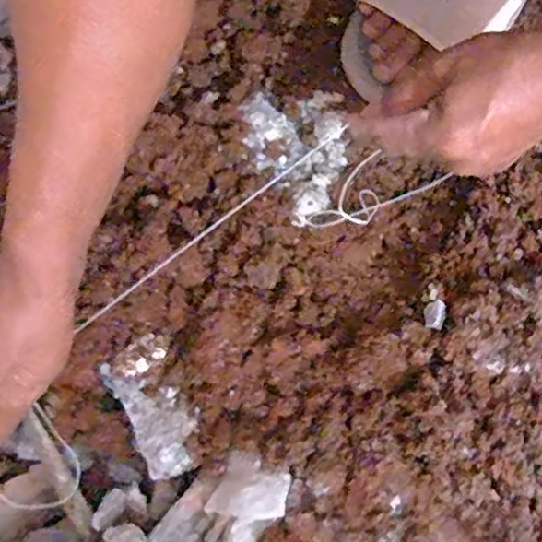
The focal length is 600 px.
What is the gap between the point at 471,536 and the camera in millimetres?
343

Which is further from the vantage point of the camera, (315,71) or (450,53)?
(315,71)

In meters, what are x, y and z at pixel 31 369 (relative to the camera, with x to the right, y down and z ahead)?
(-0.127, 0.051, 0.337)

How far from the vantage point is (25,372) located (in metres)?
0.34

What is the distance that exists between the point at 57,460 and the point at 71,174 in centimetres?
20.5

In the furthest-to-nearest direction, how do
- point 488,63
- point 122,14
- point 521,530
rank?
point 521,530
point 488,63
point 122,14

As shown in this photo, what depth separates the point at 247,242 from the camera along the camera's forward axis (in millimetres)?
418

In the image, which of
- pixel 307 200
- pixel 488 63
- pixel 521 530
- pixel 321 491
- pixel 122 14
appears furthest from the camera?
pixel 307 200

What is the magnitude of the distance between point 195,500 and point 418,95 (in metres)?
0.28

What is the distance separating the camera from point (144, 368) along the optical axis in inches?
16.21

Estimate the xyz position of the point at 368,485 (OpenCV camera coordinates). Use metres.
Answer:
(0.058, 0.125, 0.366)

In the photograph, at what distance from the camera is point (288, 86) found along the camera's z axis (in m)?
0.46

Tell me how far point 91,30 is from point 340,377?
24.0cm

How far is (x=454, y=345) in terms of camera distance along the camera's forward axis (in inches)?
13.92

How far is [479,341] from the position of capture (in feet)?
1.15

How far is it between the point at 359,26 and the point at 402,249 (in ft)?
0.60

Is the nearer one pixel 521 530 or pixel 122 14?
pixel 122 14

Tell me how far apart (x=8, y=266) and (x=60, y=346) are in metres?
0.05

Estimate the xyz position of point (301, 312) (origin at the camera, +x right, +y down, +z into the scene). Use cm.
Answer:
(2.1, 2.6, 39.9)

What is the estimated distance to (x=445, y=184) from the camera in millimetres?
414

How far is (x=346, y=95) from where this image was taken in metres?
0.45

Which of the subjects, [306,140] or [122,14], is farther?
[306,140]

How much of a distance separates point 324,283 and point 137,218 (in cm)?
13.9
